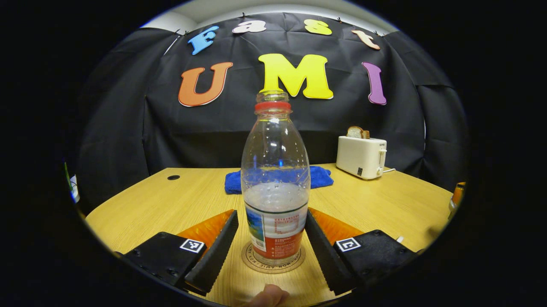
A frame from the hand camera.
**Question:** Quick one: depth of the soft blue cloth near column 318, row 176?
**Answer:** Measured from the camera, the soft blue cloth near column 318, row 176 is 41.2cm away.

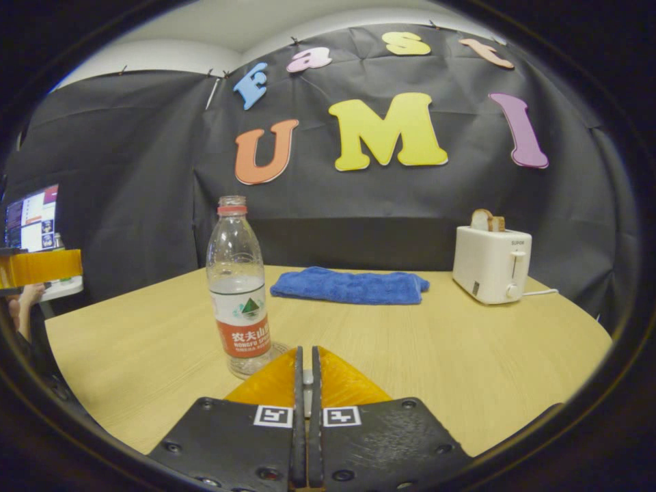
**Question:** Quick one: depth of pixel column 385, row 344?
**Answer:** Measured from the camera, pixel column 385, row 344 is 29.3cm away.

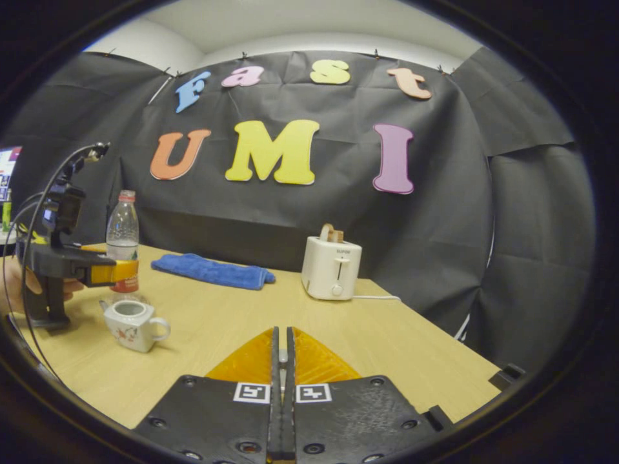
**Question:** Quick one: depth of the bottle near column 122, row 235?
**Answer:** Measured from the camera, the bottle near column 122, row 235 is 22.4cm away.

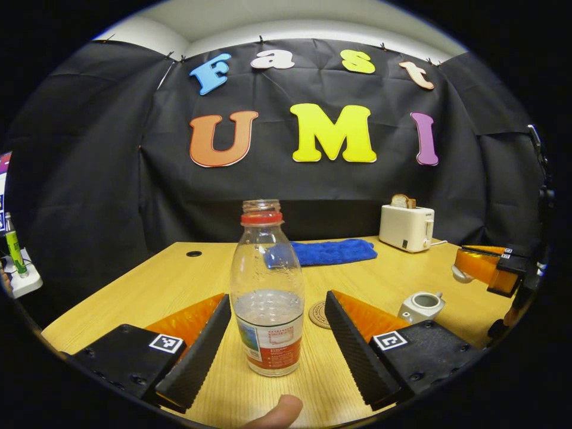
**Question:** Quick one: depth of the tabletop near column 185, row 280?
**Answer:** Measured from the camera, the tabletop near column 185, row 280 is 35.5cm away.

